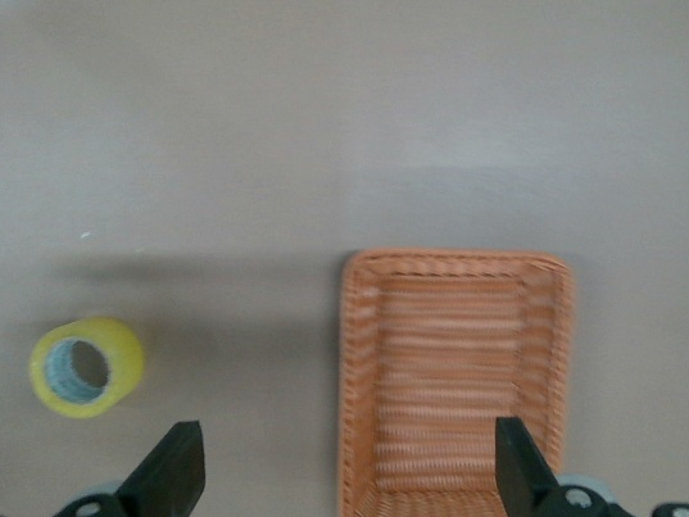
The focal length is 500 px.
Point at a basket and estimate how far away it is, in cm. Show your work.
Location: (457, 386)
Endpoints: (339, 397), (565, 403)
Size in pixels = √((565 − 339)² + (403 − 397)²) = 226 px
True size ≈ 24.3 cm
Depth = focal length × true size ÷ size in pixels = 500 × 24.3 ÷ 226 = 53.8 cm
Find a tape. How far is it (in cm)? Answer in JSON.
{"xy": [86, 367], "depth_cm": 59.9}
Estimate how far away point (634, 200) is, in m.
0.572
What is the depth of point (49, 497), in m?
0.616
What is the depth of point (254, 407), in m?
0.602
